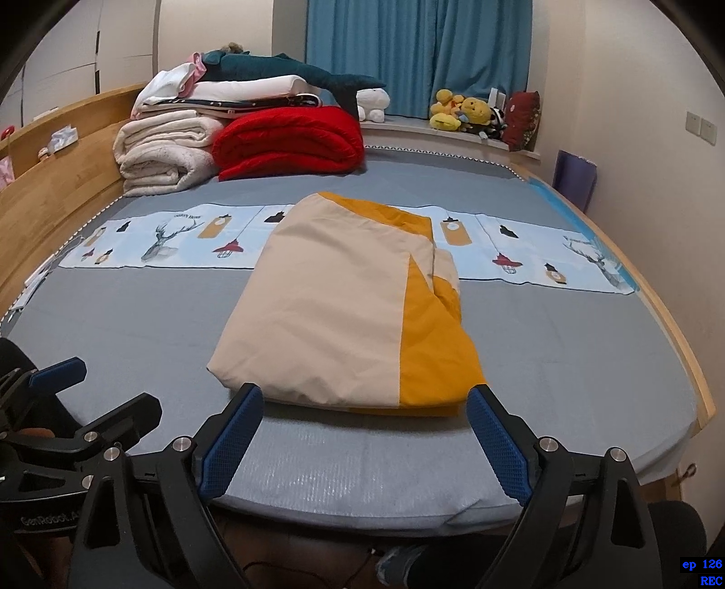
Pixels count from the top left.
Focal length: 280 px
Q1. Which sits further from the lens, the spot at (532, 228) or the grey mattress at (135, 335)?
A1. The spot at (532, 228).

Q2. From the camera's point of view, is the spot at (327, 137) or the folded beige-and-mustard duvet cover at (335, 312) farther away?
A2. The spot at (327, 137).

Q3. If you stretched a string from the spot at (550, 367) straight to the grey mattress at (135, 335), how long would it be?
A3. 687 millimetres.

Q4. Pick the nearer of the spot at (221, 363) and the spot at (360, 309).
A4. The spot at (221, 363).

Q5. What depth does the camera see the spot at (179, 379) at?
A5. 313 millimetres.

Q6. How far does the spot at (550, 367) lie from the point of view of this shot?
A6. 365 millimetres.

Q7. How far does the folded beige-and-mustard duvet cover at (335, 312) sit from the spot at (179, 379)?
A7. 238 millimetres.

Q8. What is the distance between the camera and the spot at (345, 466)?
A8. 256 millimetres.

